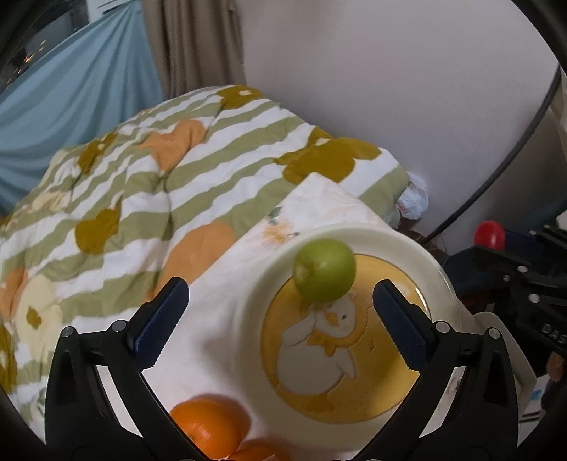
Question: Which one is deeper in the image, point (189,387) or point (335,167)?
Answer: point (335,167)

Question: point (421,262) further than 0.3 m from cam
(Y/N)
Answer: N.

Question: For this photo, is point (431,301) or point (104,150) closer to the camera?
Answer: point (431,301)

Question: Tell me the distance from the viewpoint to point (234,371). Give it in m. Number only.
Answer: 0.124

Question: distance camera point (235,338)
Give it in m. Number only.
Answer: 0.138

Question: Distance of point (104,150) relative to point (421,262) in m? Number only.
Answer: 0.971

